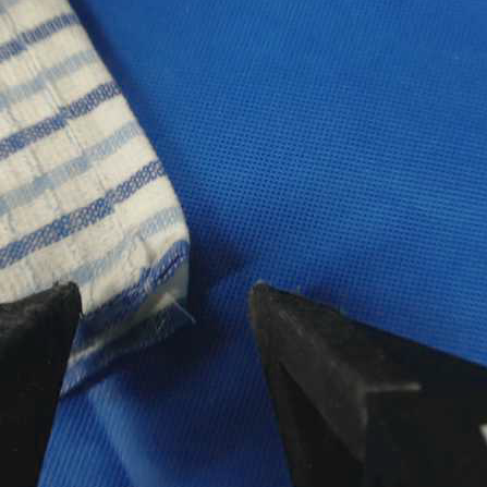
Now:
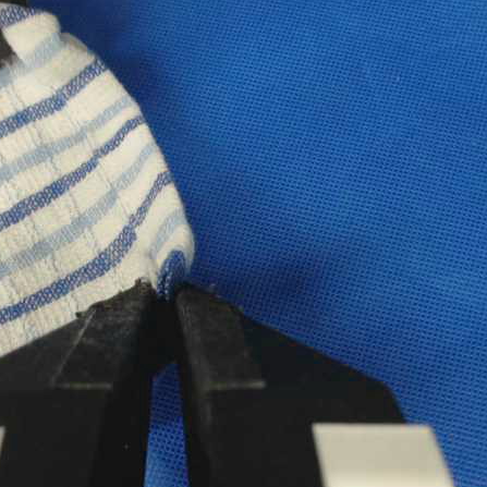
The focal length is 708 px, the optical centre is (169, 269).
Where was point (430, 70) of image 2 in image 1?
out of view
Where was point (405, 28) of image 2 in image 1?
out of view
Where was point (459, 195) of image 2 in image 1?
[447, 127]
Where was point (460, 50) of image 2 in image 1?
out of view
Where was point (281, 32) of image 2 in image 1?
out of view
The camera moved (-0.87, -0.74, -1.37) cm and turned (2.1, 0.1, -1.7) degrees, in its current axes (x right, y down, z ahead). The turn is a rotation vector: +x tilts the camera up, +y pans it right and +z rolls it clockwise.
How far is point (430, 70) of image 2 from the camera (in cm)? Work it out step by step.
In image 1: out of view, so can't triangulate
Estimated depth ≈ 21.8 cm
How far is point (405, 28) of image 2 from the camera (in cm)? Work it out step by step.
In image 1: out of view, so can't triangulate
Estimated depth ≈ 22.1 cm
